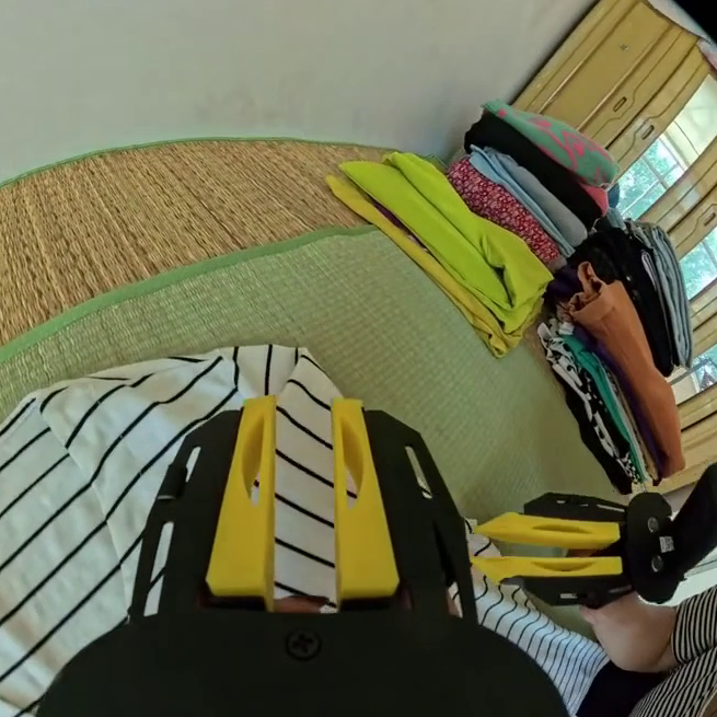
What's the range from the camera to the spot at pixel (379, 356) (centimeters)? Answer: 30.5 centimeters
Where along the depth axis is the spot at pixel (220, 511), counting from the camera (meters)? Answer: 0.067 meters
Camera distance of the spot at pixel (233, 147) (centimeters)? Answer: 40.4 centimeters
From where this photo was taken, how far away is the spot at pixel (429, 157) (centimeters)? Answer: 90.2 centimeters
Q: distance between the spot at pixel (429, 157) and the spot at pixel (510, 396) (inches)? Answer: 33.9 inches
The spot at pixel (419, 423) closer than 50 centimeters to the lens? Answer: yes
